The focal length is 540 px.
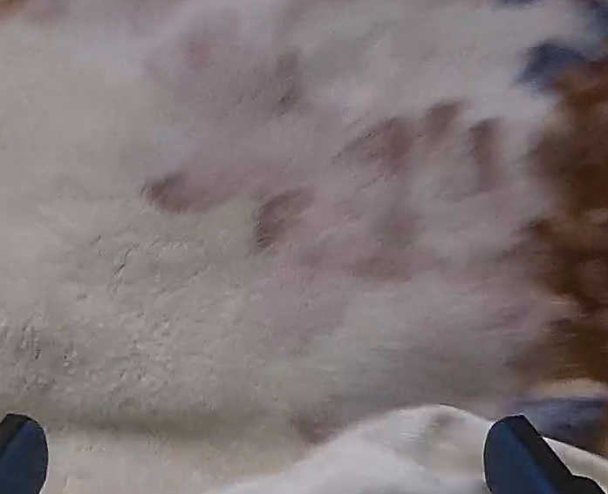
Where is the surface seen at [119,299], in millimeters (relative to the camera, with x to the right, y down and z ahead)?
(-52, 15, 145)

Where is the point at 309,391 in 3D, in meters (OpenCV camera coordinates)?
(0.002, 0.040, 0.144)

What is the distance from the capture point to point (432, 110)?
0.539 ft

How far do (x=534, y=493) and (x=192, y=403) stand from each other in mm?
92

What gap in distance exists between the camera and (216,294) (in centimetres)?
14.8

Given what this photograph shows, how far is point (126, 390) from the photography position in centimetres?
14.0

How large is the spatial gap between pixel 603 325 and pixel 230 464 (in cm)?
12.2

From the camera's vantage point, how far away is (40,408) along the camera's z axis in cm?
13.6

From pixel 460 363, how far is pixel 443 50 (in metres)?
0.102

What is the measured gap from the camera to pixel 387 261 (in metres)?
0.153

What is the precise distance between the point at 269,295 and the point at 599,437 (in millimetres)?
112

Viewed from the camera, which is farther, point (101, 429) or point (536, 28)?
point (536, 28)

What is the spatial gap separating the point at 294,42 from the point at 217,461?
130 millimetres

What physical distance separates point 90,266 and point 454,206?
0.359 feet

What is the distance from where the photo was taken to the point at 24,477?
0.294ft

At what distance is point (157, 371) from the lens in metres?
0.142

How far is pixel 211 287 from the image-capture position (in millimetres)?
148

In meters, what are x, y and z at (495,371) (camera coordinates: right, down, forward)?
(0.057, 0.036, 0.148)

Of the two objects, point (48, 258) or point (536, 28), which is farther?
point (536, 28)

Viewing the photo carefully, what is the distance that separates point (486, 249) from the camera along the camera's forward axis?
0.156m
